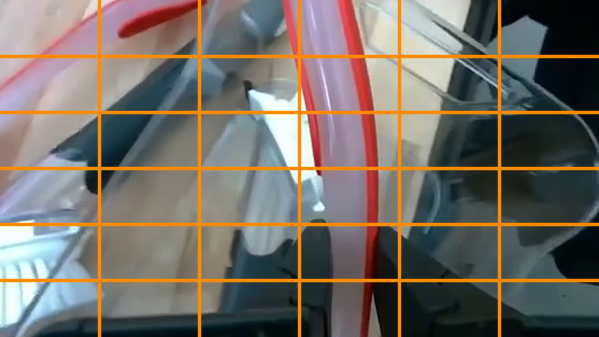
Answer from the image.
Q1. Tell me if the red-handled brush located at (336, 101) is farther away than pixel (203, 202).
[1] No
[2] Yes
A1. [1]

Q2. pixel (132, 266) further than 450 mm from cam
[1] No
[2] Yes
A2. [1]

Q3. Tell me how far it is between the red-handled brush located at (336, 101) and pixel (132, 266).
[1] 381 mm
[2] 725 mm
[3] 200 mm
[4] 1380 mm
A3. [3]

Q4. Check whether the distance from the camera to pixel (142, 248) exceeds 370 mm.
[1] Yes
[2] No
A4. [2]

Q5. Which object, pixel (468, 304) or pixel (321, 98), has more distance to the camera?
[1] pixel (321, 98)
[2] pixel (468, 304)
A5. [1]

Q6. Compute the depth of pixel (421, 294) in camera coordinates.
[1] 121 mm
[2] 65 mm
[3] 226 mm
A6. [2]

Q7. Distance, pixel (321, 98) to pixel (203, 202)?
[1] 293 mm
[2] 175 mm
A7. [2]

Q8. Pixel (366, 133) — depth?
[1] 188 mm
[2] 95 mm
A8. [2]

